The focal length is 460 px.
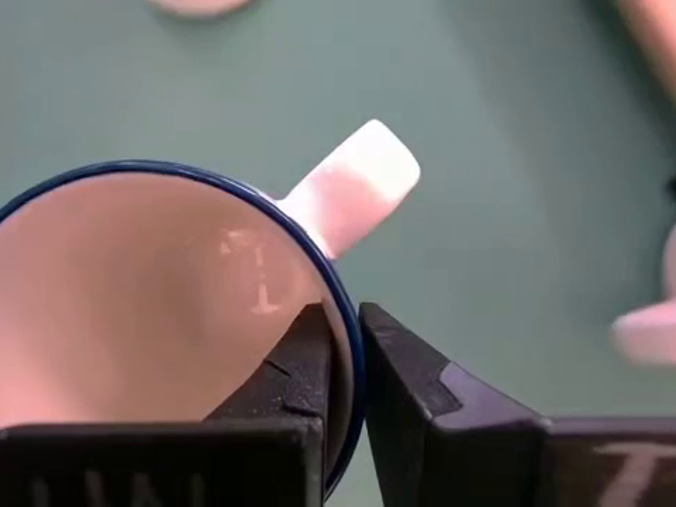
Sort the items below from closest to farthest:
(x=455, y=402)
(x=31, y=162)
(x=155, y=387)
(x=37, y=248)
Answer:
1. (x=455, y=402)
2. (x=37, y=248)
3. (x=155, y=387)
4. (x=31, y=162)

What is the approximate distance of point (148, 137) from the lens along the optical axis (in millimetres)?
263

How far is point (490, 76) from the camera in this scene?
0.815 ft

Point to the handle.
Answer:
(354, 180)

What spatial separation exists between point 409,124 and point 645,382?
0.550 ft

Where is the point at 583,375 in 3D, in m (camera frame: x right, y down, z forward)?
(0.115, 0.057, 0.221)

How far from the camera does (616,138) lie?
237 millimetres

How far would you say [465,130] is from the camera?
245 millimetres

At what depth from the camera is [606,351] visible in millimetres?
222

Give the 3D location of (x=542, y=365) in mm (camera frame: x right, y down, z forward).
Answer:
(97, 53, 224)

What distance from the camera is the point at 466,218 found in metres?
0.238

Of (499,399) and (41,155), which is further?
(41,155)

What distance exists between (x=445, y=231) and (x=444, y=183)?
0.025m

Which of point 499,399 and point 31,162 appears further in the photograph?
point 31,162

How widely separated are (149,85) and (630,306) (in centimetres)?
28.3

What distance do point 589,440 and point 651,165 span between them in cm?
24.5

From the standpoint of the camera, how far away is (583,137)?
0.239 metres

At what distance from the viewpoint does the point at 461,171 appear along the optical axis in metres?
0.242
